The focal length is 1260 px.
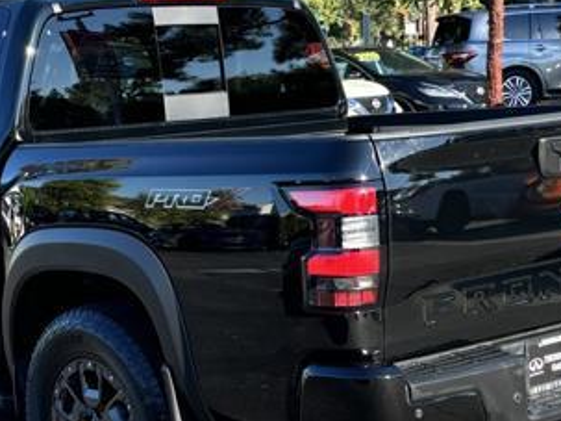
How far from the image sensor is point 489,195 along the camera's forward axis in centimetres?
387

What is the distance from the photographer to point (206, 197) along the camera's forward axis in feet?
12.7

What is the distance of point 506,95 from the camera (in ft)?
71.5

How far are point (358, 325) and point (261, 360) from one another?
34cm

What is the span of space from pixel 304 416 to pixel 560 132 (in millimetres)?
1221

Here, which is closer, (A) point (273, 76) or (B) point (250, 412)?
(B) point (250, 412)

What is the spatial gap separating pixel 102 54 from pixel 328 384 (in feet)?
6.02

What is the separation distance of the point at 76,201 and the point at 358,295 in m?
1.16

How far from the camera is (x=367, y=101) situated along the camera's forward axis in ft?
52.7

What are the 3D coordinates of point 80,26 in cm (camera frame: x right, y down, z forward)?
(-76, -70, 481)

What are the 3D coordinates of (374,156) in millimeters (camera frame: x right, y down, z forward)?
(265, -150, 3589)

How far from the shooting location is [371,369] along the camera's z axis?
3.62 meters

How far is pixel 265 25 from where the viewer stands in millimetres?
5450

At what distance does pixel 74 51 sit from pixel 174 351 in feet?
4.57

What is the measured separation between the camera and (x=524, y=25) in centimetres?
2139

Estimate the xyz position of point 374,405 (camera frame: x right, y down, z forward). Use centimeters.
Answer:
(27, 55, 360)

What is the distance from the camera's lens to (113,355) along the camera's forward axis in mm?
4184

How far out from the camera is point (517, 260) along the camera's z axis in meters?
3.99

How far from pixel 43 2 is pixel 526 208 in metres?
2.00

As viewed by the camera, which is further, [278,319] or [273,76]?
[273,76]

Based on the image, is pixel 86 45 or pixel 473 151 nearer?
pixel 473 151
